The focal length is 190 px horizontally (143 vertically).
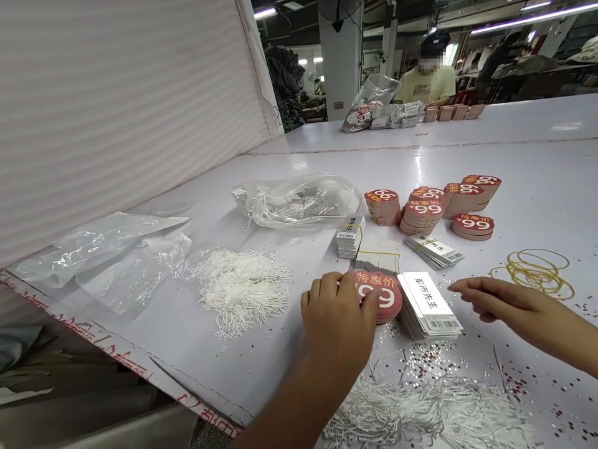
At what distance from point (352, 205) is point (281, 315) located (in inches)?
14.74

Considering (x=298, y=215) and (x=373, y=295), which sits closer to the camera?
(x=373, y=295)

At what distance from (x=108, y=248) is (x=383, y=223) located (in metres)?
0.660

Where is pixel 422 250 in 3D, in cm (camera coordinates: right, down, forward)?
(23.4, 6.6, 36.6)

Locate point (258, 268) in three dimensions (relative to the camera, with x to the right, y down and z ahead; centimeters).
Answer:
(-7.8, 11.0, 37.0)

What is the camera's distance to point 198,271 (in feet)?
1.422

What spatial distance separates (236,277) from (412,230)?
0.362 meters

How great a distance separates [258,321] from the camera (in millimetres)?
317

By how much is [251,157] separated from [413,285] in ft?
4.070

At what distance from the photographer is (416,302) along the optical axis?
241 millimetres

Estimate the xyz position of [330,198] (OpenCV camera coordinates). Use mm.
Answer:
(75, -81, 462)

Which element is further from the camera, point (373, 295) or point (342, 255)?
point (342, 255)

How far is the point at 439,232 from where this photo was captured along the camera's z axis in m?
0.423

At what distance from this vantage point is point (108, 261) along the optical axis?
1.643ft

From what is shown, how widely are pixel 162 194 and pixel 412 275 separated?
1.094 m

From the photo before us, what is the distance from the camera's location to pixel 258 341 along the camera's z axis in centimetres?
29.4

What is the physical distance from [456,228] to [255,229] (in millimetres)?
465

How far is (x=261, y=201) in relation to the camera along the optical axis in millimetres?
411

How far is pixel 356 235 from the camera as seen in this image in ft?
1.185

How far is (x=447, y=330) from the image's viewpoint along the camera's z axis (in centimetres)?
21.2
